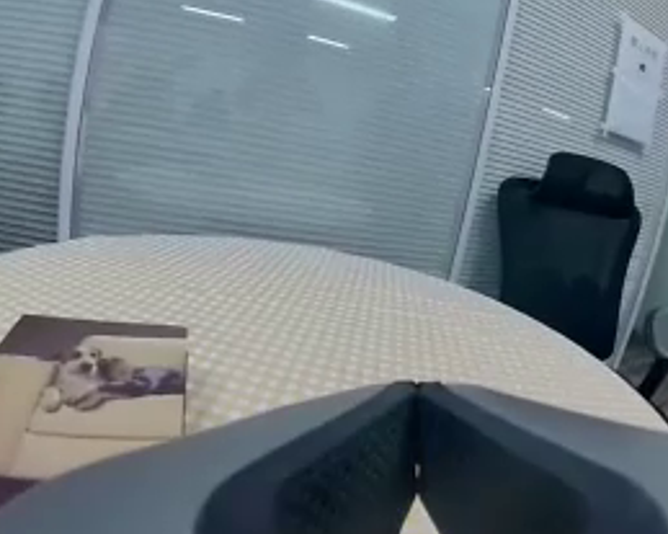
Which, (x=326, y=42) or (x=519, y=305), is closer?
(x=326, y=42)

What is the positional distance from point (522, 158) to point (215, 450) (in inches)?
49.92

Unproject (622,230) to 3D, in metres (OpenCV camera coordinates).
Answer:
(0.922, -0.089, 1.041)

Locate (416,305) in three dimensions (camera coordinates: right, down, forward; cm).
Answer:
(14.6, 7.2, 69.4)

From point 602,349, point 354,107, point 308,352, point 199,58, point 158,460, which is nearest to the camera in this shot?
point 158,460

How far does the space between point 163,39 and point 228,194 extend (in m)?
0.41

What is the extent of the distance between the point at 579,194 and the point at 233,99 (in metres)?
1.01

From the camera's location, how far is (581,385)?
482mm

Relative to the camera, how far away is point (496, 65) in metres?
0.98

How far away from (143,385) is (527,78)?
124.1 centimetres

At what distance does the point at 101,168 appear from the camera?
34.93 inches

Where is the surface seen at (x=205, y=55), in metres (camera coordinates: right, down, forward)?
(-0.325, -0.493, 0.842)

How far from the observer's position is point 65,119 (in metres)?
0.82

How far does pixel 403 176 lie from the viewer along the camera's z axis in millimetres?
1057

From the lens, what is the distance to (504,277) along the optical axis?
112.4 cm

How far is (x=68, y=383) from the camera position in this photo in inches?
11.15

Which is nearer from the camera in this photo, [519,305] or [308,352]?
[308,352]

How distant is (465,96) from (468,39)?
170mm

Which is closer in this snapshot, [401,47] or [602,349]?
[401,47]

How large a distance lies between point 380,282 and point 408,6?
2.438 ft

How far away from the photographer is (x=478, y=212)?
3.745ft

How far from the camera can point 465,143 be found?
1062 mm

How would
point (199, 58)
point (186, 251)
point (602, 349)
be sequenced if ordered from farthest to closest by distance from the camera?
1. point (602, 349)
2. point (199, 58)
3. point (186, 251)
